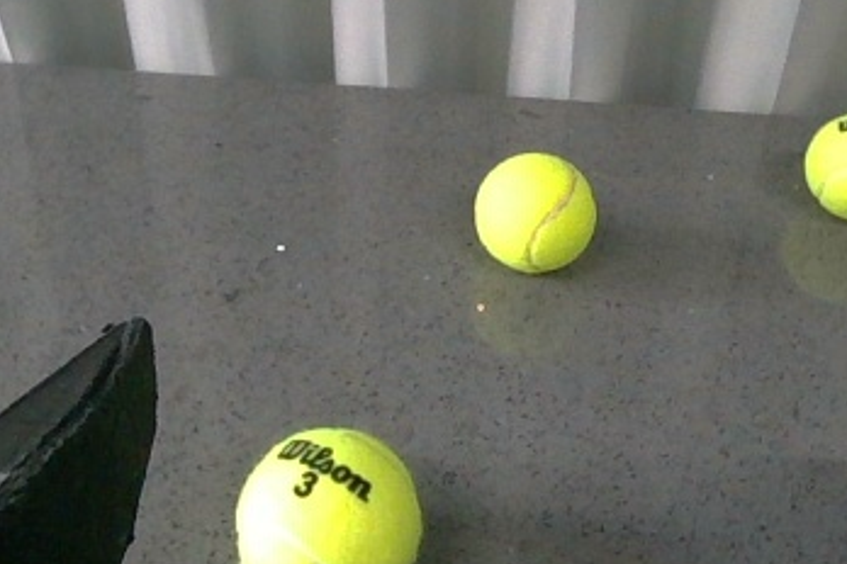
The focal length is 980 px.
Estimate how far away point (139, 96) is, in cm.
71.7
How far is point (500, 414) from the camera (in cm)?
45.8
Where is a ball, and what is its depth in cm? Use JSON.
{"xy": [329, 521], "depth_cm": 33.6}
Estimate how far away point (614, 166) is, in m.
0.656
